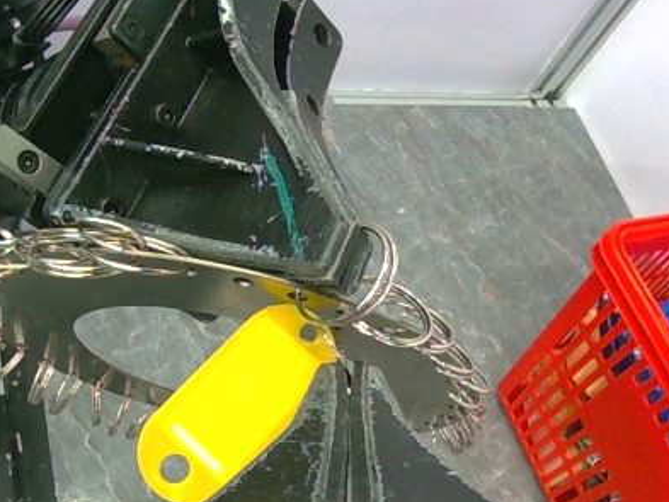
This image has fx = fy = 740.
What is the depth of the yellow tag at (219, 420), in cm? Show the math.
Real span ≈ 4.5 cm
Endpoints: (152, 489), (314, 326)
Apparent span = sqrt((314 - 152)^2 + (489 - 326)^2) = 230 px
Depth = focal length * real span / apparent span = 740 * 4.5 / 230 = 14.5 cm
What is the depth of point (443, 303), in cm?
74.9
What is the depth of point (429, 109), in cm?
88.9
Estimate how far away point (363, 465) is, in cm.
9.4
